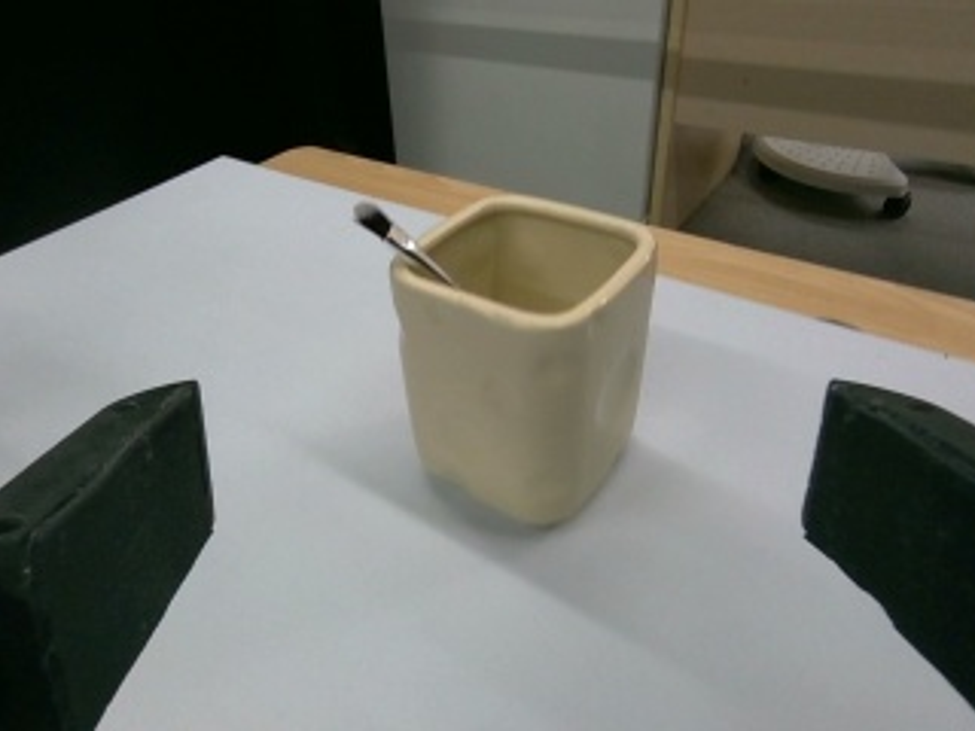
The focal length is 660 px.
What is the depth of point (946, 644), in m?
0.072
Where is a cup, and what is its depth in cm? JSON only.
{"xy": [531, 357], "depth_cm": 21.3}
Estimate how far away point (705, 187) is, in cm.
180.5
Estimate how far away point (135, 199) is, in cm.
58.3
